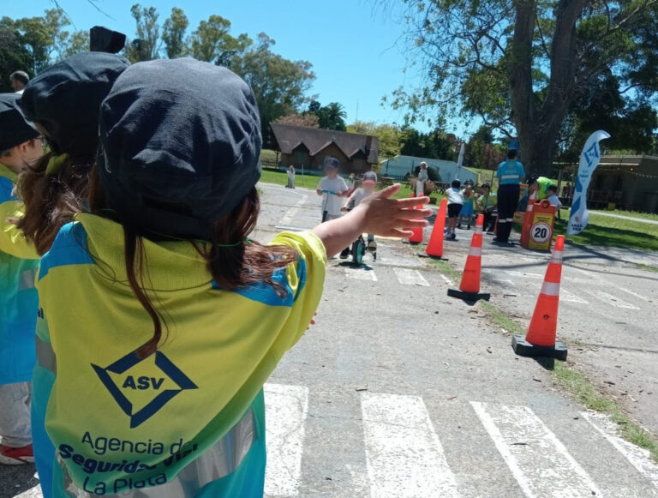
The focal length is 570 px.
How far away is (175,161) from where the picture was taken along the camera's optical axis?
3.51 ft

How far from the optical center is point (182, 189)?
1.10m

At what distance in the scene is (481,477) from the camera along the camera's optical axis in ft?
11.1

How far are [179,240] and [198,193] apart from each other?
0.16 m

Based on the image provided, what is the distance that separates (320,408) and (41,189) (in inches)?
114

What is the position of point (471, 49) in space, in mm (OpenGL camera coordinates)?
(6250, 8746, -25062)

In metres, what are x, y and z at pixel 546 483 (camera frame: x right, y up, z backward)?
(1.28, -1.38, -3.38)

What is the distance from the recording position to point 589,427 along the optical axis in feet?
13.8

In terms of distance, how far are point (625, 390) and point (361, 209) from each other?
173 inches

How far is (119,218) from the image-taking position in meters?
1.24

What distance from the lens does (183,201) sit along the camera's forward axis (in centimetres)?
114

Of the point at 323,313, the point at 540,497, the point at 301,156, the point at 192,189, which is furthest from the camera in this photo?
the point at 301,156

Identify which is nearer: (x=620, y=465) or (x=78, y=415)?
(x=78, y=415)

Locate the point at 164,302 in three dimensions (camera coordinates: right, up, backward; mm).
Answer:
(-345, -112, -1202)

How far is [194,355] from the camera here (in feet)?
4.02

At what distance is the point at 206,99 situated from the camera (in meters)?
1.14

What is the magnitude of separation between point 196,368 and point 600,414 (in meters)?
4.14

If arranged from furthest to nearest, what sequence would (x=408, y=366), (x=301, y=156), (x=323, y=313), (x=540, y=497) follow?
(x=301, y=156), (x=323, y=313), (x=408, y=366), (x=540, y=497)

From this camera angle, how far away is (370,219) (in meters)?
1.69

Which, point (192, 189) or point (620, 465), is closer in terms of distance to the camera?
point (192, 189)

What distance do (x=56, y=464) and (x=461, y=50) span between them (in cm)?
2608

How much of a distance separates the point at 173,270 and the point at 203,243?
9 cm

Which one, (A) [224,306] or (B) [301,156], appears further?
(B) [301,156]
